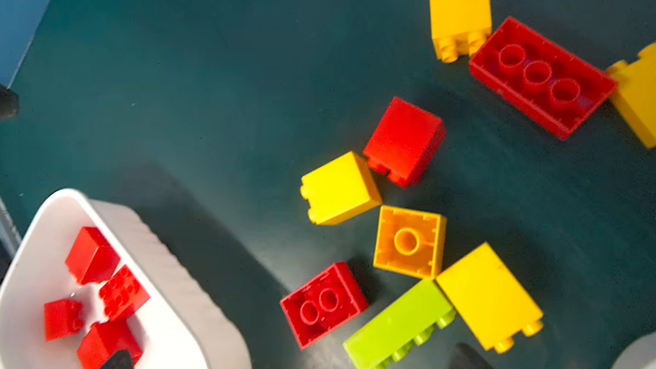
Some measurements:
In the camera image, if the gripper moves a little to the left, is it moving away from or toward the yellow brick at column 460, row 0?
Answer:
away from
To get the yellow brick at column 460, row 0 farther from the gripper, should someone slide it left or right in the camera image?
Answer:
right
